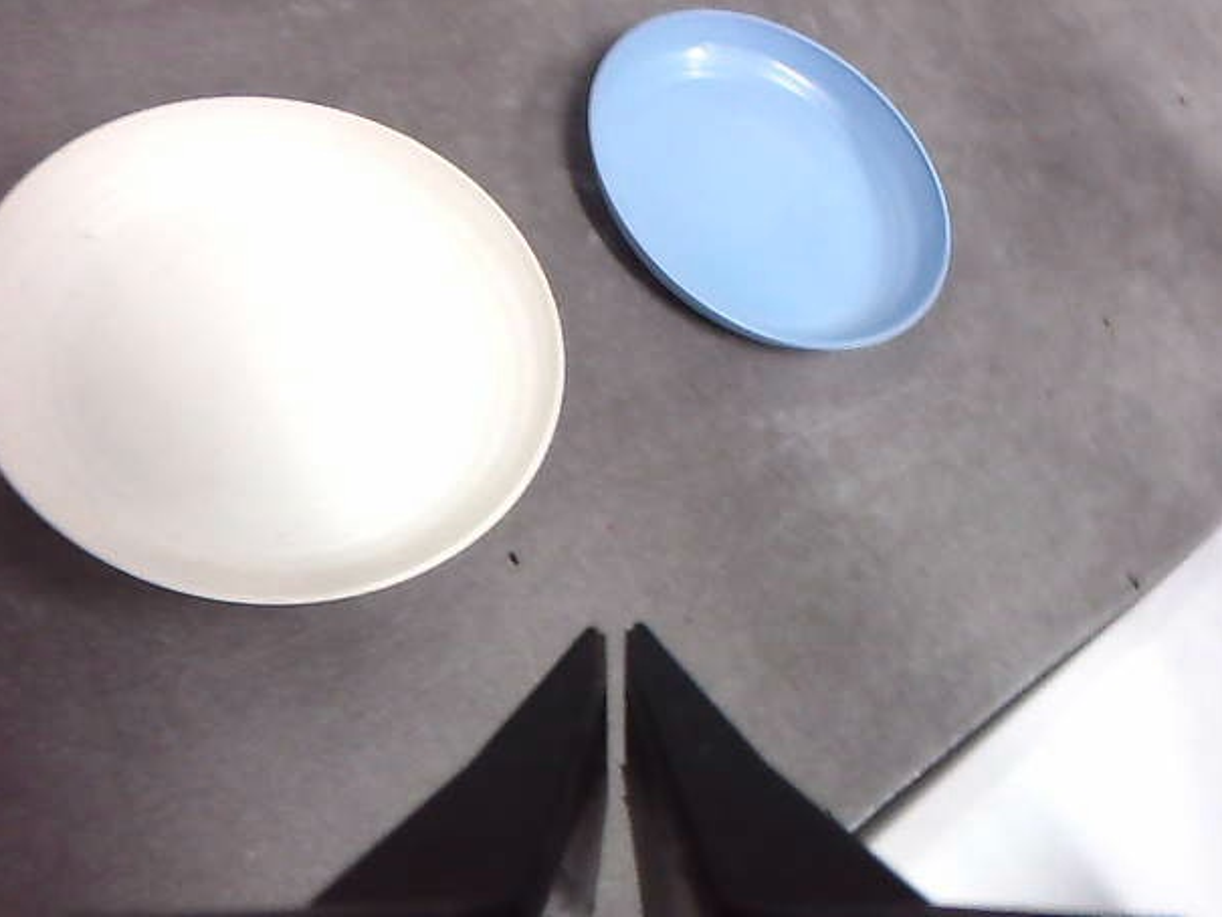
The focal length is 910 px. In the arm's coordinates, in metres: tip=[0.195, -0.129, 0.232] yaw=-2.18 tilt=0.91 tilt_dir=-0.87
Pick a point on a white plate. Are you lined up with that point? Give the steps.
White plate: pixel (261, 348)
Spot straight below the gripper: (415, 830)
Gap right in the image: about -0.077 m
Gap up in the image: about 0.161 m
Image right, in the arm's axes = (cos(yaw), sin(yaw)) = (cos(-2.18), sin(-2.18)) = (-0.572, -0.820)
Image up, in the arm's axes = (-sin(yaw), cos(yaw)) = (0.820, -0.572)
Move = gap right * image right + gap up * image up = -0.077 * (-0.572, -0.820) + 0.161 * (0.820, -0.572) = (0.176, -0.029) m
Target = tip + move = (0.195, -0.129) + (0.176, -0.029) = (0.371, -0.158) m
Distance to move = sqrt(0.176^2 + (-0.029)^2) = 0.178 m
Lined up (within 0.02 m)? 0.178 >= 0.02, so no
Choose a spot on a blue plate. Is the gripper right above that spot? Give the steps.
Blue plate: pixel (768, 174)
Spot straight below the gripper: (415, 830)
Gap right in the image: about 0.147 m
Gap up in the image: about 0.321 m
Image right, in the arm's axes = (cos(yaw), sin(yaw)) = (cos(-2.18), sin(-2.18)) = (-0.572, -0.820)
Image up, in the arm's axes = (-sin(yaw), cos(yaw)) = (0.820, -0.572)
Move = gap right * image right + gap up * image up = 0.147 * (-0.572, -0.820) + 0.321 * (0.820, -0.572) = (0.179, -0.304) m
Target = tip + move = (0.195, -0.129) + (0.179, -0.304) = (0.374, -0.433) m
Distance to move = sqrt(0.179^2 + (-0.304)^2) = 0.353 m
Lined up (within 0.02 m)? 0.353 >= 0.02, so no
